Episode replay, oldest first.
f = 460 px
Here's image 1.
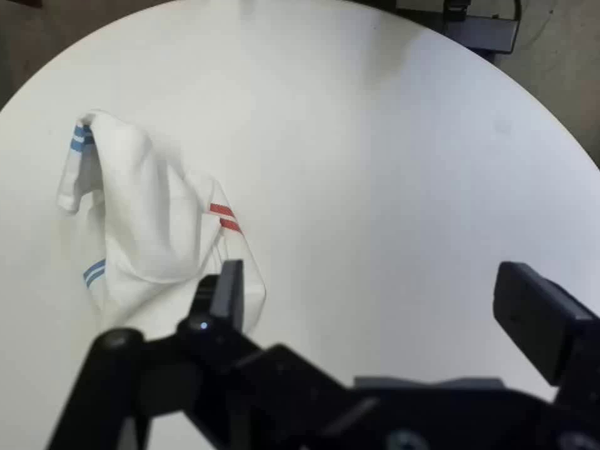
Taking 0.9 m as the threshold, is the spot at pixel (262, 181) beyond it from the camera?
no

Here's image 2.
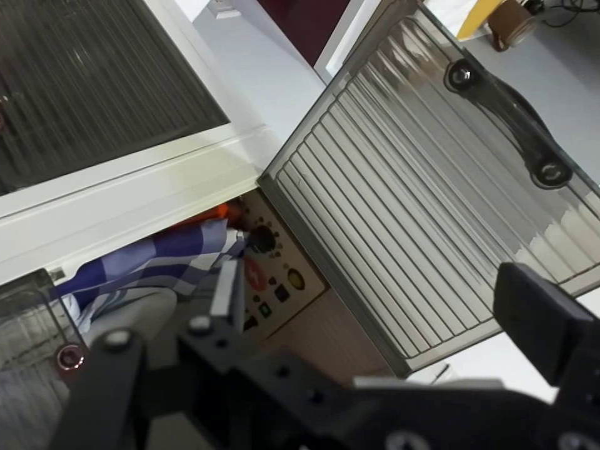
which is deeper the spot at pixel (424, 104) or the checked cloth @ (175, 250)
checked cloth @ (175, 250)

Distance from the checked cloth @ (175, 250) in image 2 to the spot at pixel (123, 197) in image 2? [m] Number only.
0.069

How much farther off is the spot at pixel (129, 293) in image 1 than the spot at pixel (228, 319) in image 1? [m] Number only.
0.341

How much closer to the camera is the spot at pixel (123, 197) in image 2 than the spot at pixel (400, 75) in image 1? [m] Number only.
0.115

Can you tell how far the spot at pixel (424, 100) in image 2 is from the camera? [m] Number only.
0.300

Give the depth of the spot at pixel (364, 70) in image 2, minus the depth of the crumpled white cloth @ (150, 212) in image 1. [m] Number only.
-0.138

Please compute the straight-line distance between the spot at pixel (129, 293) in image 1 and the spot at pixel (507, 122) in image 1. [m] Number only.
0.416

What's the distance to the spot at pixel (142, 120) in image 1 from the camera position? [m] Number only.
0.531

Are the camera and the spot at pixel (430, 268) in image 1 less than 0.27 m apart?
no

